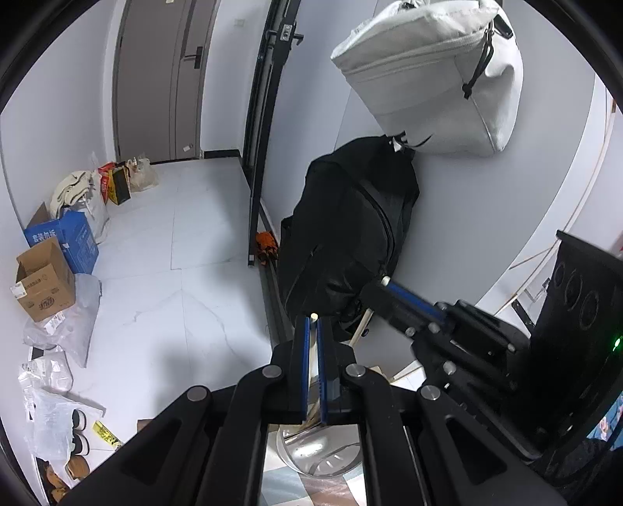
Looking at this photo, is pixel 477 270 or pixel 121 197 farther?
pixel 121 197

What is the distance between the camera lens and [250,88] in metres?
1.618

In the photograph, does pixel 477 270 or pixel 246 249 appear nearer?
pixel 477 270

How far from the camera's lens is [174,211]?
4.278 ft

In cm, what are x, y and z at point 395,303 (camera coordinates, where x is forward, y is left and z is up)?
(12.7, -4.7, -2.1)

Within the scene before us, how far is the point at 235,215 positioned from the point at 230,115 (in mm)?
1141

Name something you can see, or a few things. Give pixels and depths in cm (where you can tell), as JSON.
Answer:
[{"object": "shiny metal cup", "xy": [311, 451]}, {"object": "thin pale stick", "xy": [313, 317]}, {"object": "white bag", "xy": [432, 74]}, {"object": "black bag", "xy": [350, 225], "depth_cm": 36.5}]

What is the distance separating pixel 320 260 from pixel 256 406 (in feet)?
1.253

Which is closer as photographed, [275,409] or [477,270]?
[275,409]

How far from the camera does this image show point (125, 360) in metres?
0.640

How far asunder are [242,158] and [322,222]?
1.810 meters

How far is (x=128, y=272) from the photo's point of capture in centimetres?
91.1

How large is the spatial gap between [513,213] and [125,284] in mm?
1300

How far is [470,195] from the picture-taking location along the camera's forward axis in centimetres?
29.1

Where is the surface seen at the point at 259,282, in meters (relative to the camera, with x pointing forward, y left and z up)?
(1.060, 0.231, -0.077)

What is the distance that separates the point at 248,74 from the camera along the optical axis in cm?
150.9

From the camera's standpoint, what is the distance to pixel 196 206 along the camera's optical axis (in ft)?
4.535

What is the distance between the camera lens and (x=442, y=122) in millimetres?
211
